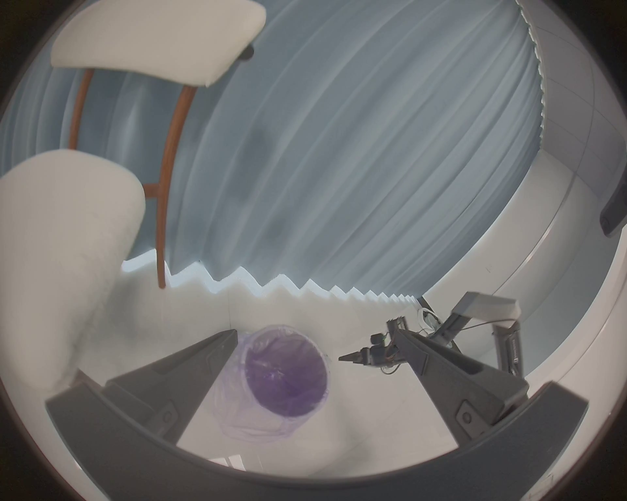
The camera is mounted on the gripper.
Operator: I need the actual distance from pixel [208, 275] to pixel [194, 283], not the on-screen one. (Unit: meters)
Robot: Somewhere around 0.078 meters.
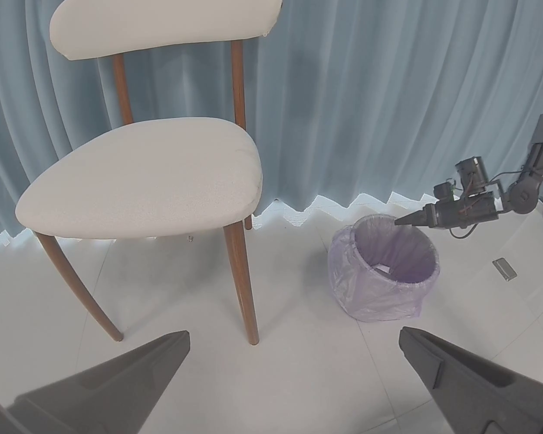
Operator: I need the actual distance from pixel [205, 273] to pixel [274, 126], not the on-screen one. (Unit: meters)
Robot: Somewhere around 0.521 meters.
